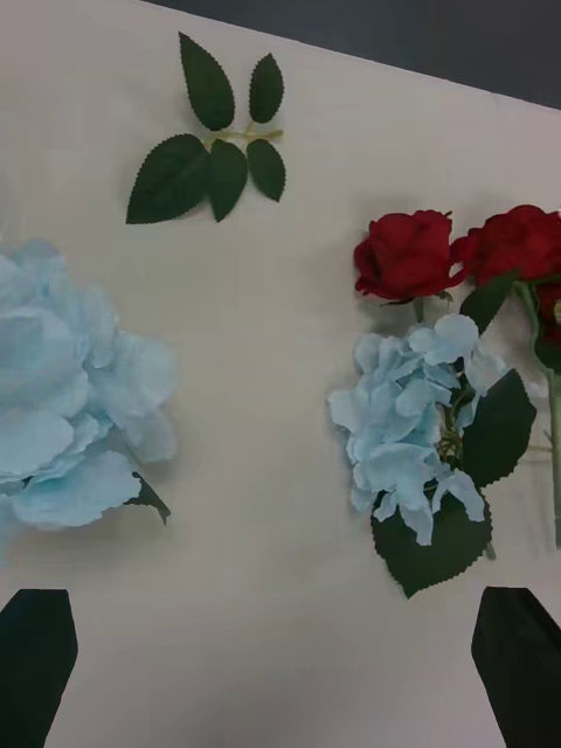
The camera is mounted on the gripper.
Q1. Ignore everything else; how wide is the bloom at column 394, row 255?
A1. About 3.1 inches, judging by the image.

Q2. Give the depth of the blue flower at column 392, row 427 relative to the camera.
A2. 12.6 inches from the camera.

Q3. I'd like the distance from the camera to the bloom at column 394, row 255.
A3. I'd say 13.1 inches.

